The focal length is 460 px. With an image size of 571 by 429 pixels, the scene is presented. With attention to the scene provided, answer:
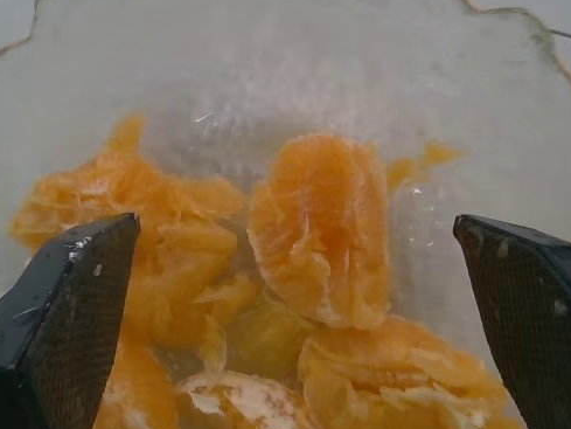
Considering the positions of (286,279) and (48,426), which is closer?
(48,426)

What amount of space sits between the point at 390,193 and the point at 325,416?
7.6cm

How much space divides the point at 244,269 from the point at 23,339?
3.49 inches

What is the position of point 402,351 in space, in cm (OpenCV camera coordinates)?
(3.0, 3.6, 12.5)

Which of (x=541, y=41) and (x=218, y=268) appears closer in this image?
(x=218, y=268)

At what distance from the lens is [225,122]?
0.164m

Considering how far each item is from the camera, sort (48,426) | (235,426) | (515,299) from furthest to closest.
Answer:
(235,426)
(515,299)
(48,426)

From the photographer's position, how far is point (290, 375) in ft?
0.447

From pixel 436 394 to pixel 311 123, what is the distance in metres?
0.094

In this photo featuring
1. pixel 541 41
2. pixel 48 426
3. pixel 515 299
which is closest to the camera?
pixel 48 426

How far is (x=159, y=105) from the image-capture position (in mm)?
164

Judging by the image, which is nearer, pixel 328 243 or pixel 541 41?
pixel 328 243

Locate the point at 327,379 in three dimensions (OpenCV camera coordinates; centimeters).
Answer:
(1.1, 4.3, 12.3)

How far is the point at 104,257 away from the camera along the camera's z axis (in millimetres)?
79

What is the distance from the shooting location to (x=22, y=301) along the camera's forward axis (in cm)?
6.2

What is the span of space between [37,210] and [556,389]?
0.428 ft

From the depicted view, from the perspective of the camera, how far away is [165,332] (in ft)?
0.427

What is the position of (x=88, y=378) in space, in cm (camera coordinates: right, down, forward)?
(-3.1, 2.6, 7.1)

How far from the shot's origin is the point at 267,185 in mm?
133

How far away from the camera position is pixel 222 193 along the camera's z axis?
0.139 m

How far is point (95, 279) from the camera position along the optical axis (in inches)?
2.94

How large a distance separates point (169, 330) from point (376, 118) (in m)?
0.101

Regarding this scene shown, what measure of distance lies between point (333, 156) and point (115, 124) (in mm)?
81
